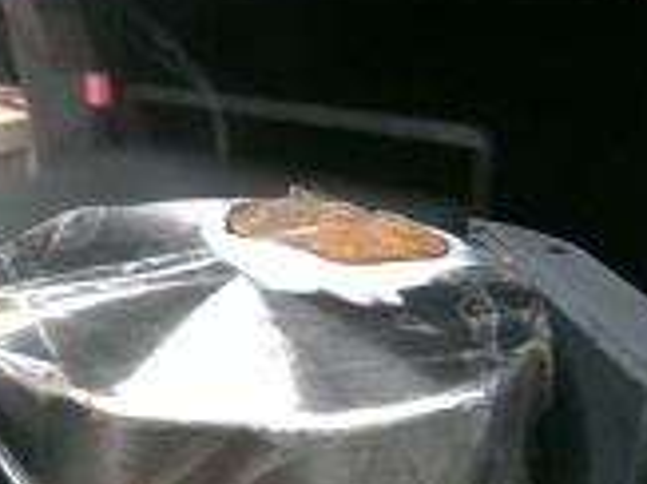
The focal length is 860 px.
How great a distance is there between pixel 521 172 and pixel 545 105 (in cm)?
10.3

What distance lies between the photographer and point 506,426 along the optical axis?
0.076m

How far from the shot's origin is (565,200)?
1283 millimetres

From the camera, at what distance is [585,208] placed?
126.8 centimetres

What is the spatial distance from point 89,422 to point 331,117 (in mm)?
1427

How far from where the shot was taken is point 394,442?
6.7 cm

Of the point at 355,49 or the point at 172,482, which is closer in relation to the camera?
the point at 172,482

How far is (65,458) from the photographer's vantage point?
0.216 ft

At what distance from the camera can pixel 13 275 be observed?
8.4 cm

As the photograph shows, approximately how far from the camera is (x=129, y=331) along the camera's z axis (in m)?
0.075

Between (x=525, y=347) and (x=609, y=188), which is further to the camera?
(x=609, y=188)

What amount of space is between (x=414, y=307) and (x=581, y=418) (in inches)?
0.71

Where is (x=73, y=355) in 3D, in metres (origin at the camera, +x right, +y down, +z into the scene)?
(-0.021, 0.010, 0.070)

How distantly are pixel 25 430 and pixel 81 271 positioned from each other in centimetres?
2.1

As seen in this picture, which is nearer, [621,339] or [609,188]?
[621,339]

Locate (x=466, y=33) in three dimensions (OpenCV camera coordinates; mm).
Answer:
(197, -299, 1301)

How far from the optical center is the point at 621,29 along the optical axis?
3.822 feet

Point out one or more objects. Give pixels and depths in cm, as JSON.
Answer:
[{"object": "silver-lidded jar", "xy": [256, 386], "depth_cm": 6.8}]
